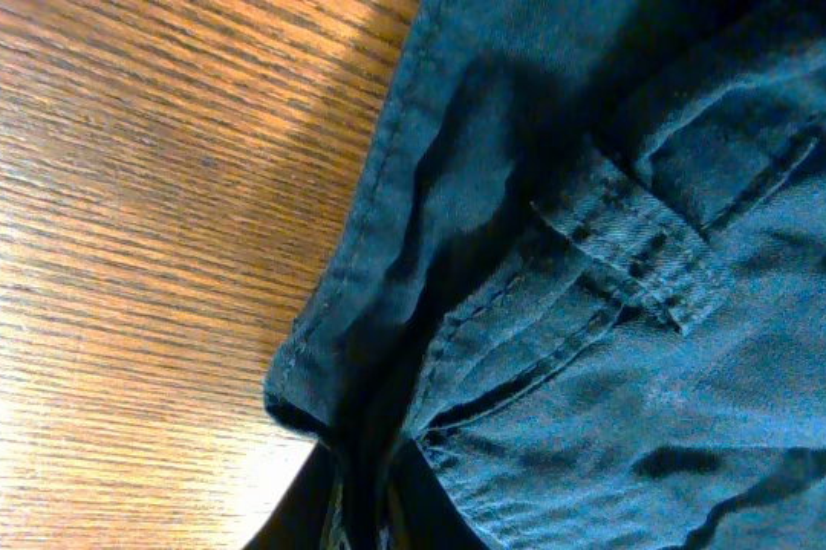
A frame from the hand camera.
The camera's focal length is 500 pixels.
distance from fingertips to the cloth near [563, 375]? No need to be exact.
Approximately 4 centimetres
